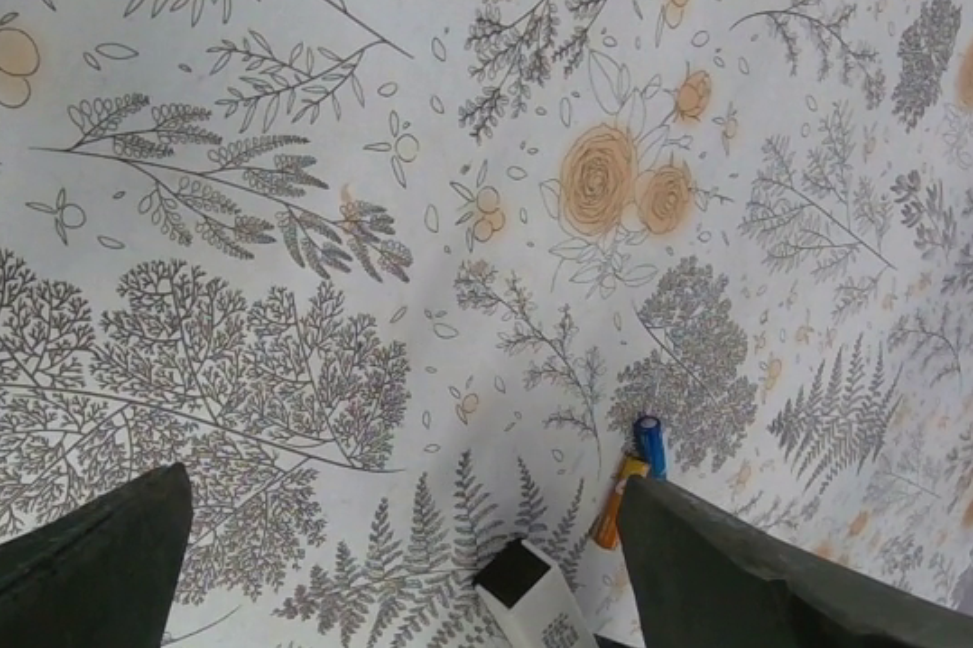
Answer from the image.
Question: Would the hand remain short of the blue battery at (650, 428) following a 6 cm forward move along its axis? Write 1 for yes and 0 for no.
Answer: 1

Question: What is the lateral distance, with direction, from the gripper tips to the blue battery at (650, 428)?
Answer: 0.104 m right.

